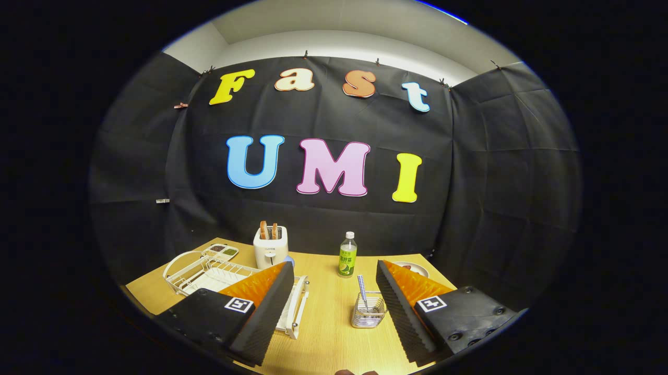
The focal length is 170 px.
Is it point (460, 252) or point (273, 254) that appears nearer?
point (273, 254)

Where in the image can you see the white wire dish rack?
(209, 273)

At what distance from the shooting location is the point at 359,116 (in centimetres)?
78.6

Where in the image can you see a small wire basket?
(369, 314)

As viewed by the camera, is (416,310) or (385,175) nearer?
(416,310)

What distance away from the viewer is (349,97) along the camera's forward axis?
0.767 m

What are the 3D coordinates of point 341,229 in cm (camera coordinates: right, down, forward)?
(1.5, 20.0, 83.8)

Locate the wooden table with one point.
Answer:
[328, 333]

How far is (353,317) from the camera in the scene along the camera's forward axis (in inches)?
12.81

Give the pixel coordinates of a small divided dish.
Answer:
(222, 251)

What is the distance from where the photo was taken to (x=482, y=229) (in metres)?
0.647

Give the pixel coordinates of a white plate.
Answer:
[415,269]

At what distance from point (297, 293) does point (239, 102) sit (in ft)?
3.450

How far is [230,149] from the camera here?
2.390 ft

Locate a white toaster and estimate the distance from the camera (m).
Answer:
(271, 247), 0.510 m

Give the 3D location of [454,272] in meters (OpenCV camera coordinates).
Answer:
(0.697, 0.538, 0.740)

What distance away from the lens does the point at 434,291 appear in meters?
0.077

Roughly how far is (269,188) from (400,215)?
692 mm

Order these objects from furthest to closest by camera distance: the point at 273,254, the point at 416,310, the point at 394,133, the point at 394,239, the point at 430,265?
the point at 394,239 > the point at 394,133 > the point at 430,265 > the point at 273,254 > the point at 416,310

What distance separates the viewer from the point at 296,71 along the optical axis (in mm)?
710

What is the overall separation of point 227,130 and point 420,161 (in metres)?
1.078

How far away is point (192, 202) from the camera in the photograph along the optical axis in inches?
29.52

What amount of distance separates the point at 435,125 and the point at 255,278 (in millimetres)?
1131
